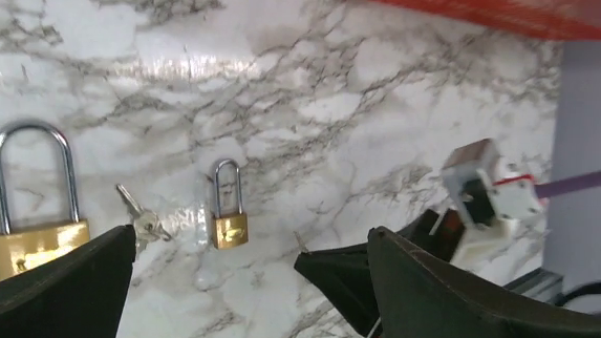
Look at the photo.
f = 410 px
I need to line up with the padlock at (26, 249). How far sideways, in inches? Answer in a sentence. Answer: The left/right gap between the gripper fingers and the padlock at (26, 249) measures 5.8 inches left.
What is the distance that the fingertips are from the silver shackle at (26, 124), in inches? Answer in a sentence. Answer: The gap from the gripper tips to the silver shackle at (26, 124) is around 7.6 inches.
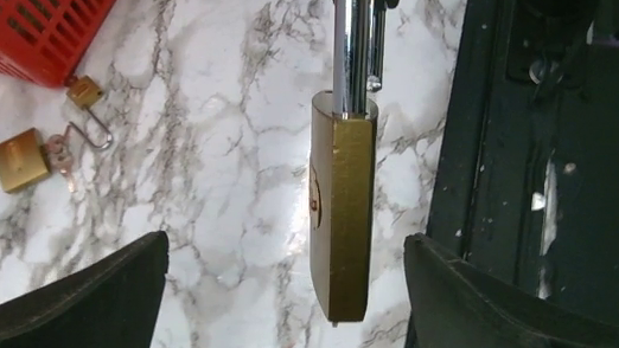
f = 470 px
I need to line up with the padlock at (344, 118). How far sideways, in inches? Answer in a sentence. Answer: The left/right gap between the gripper fingers and the padlock at (344, 118) measures 0.6 inches right.
